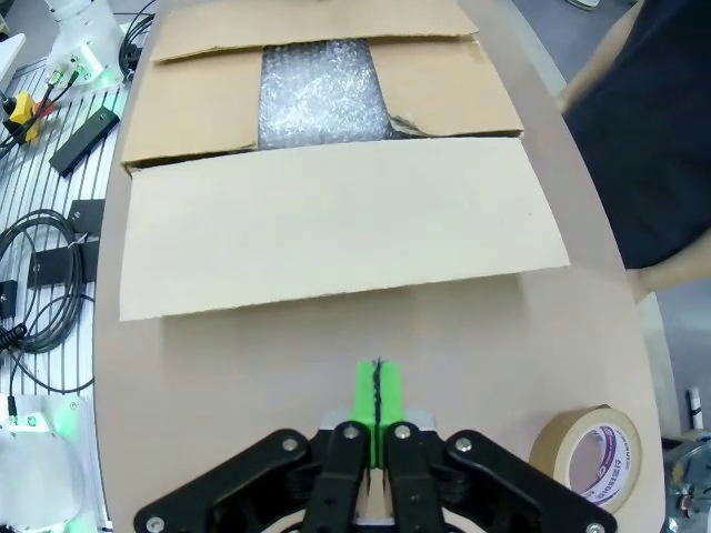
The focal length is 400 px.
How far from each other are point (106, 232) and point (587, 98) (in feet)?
2.31

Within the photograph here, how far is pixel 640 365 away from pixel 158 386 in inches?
20.09

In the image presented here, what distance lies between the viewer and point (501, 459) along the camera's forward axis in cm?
9.1

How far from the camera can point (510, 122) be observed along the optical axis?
33.0 cm

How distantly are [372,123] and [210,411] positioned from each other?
11.65 inches

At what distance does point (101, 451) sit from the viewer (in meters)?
0.30

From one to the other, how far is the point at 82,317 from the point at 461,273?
0.53 m

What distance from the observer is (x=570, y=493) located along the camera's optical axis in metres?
0.07

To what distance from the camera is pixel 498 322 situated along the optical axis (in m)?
0.37

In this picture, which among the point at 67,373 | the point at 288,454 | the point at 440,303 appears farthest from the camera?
the point at 67,373

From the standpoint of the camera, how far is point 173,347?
13.46 inches

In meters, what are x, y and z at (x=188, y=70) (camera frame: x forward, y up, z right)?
(0.326, 0.199, -0.163)

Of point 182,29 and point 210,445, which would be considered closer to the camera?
point 210,445

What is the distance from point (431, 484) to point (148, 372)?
330 mm

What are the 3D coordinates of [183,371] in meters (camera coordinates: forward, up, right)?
(0.335, -0.088, -0.158)

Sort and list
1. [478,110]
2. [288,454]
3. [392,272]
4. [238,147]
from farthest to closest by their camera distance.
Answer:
[478,110] → [238,147] → [392,272] → [288,454]

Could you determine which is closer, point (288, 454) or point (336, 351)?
point (288, 454)

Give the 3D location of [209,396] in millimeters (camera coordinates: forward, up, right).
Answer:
(330, -109, -132)

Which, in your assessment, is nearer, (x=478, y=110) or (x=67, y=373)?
(x=478, y=110)

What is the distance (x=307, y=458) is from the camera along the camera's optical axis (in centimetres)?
9.9

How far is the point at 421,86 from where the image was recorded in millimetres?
338

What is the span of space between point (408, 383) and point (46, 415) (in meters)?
0.51

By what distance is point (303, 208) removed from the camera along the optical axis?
28.2cm
